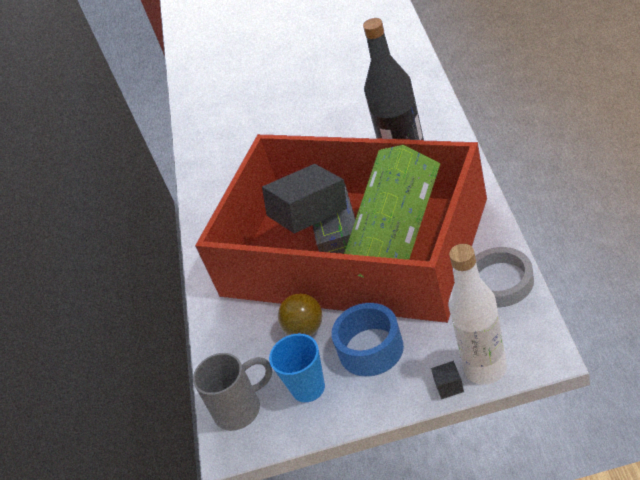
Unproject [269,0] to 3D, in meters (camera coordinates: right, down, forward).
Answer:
(-0.114, -0.540, 2.164)

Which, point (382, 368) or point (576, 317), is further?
point (576, 317)

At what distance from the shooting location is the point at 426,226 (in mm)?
1537

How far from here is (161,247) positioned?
2.834 meters

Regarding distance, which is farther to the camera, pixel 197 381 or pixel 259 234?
pixel 259 234

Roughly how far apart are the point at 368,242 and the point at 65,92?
3.873ft

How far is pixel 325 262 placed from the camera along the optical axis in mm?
1385

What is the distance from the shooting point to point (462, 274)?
1.172 meters

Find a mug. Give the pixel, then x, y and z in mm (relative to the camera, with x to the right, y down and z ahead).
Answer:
(236, 398), at (-114, 216, 1310)

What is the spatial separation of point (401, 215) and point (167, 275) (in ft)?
4.954

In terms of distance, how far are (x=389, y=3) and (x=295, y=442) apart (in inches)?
42.34

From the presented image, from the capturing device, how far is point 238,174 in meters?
1.558

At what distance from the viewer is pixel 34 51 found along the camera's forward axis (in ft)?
7.005

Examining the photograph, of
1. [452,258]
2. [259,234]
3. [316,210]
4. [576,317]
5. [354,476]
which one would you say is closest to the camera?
[452,258]

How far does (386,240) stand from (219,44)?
0.868 metres

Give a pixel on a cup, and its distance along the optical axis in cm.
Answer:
[295, 360], 136.6 cm

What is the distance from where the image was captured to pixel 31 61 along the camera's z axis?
6.856 ft

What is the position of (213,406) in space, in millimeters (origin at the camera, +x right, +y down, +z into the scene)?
(-146, 228, 1315)

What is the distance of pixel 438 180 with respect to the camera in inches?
60.82
